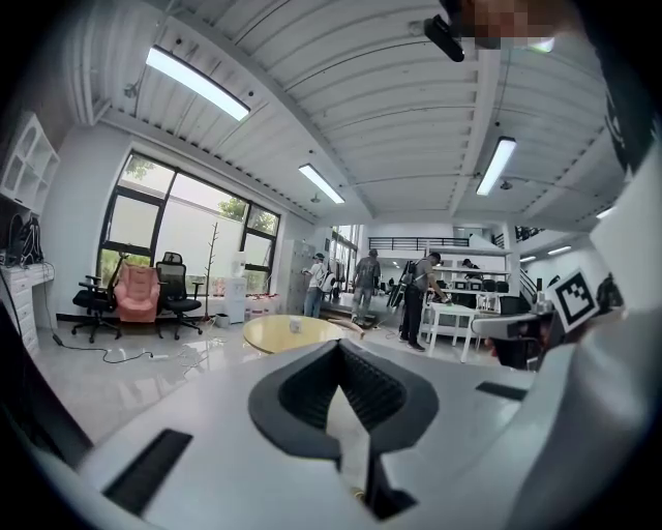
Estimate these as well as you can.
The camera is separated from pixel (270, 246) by 391.3 centimeters.
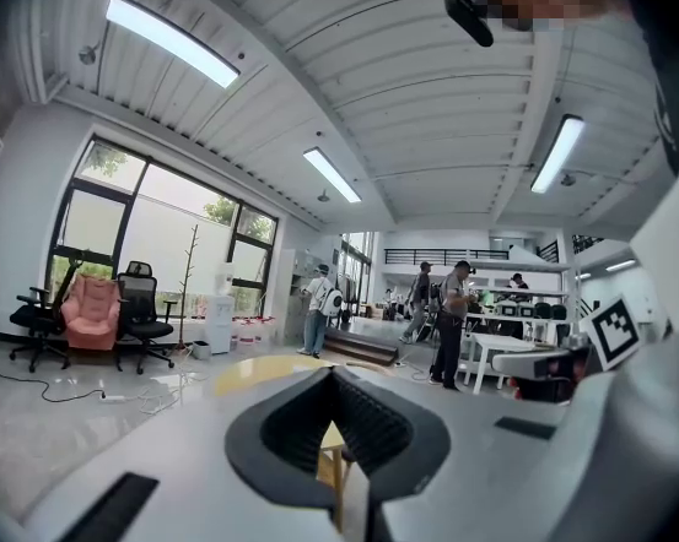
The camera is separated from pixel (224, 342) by 226.4 centimeters.
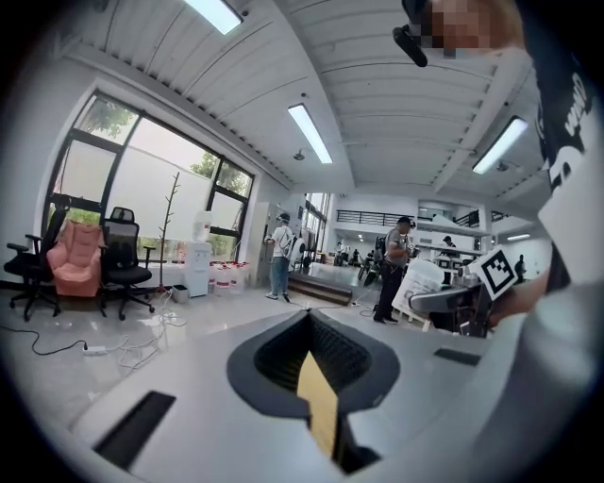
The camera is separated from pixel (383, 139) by 180.3 centimeters.
